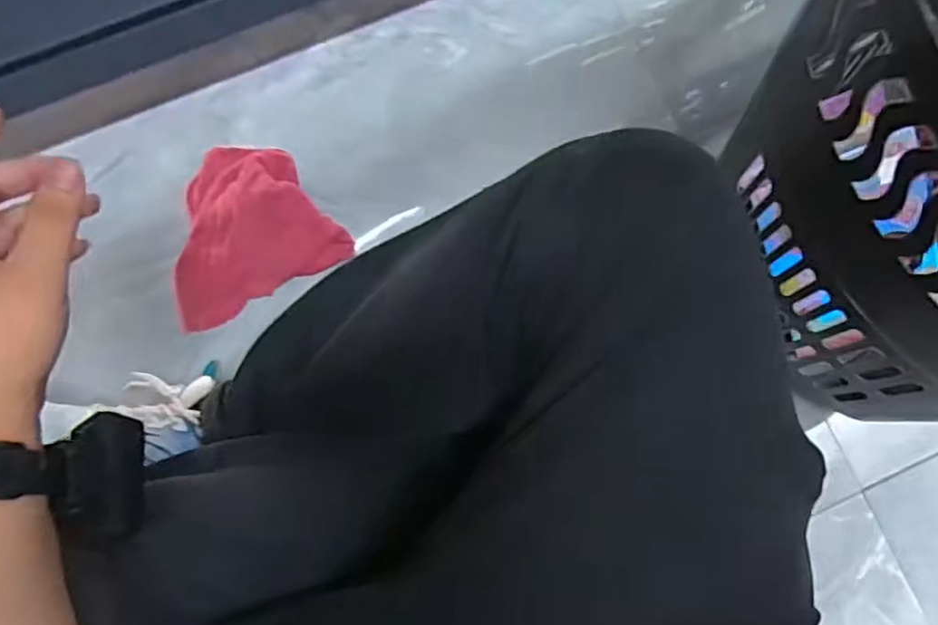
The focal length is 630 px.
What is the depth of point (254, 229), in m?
0.538
